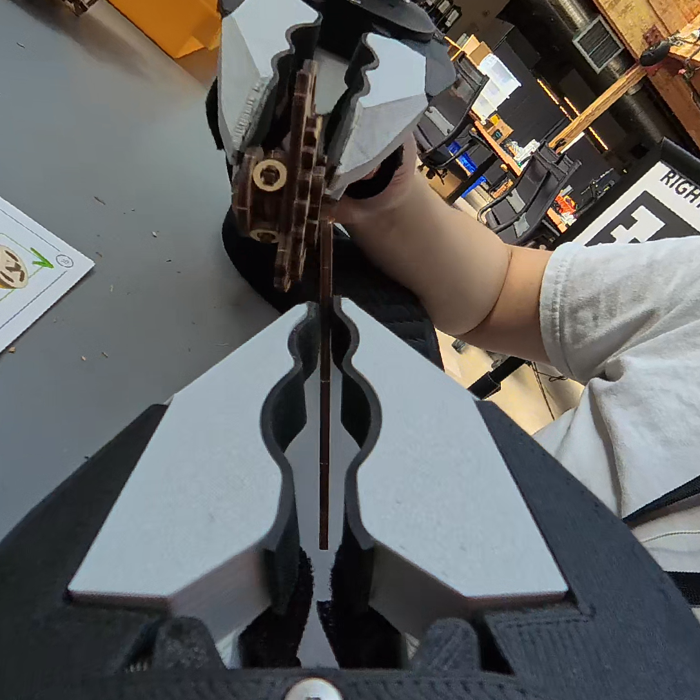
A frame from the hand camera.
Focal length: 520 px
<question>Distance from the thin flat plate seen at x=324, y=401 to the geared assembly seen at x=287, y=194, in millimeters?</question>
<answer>Close to 66 millimeters.</answer>
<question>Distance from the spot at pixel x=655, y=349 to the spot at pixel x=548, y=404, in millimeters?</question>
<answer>Close to 3202 millimeters.</answer>
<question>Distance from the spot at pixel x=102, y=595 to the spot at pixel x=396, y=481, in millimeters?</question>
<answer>Close to 43 millimeters.</answer>
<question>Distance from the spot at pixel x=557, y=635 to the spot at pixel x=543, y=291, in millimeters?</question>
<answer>Close to 390 millimeters.</answer>
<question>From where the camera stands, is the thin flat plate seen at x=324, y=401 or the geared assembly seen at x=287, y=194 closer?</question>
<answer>The closer one is the geared assembly.</answer>
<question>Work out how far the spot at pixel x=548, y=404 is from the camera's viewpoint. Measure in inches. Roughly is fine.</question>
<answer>The depth is 133 inches.</answer>
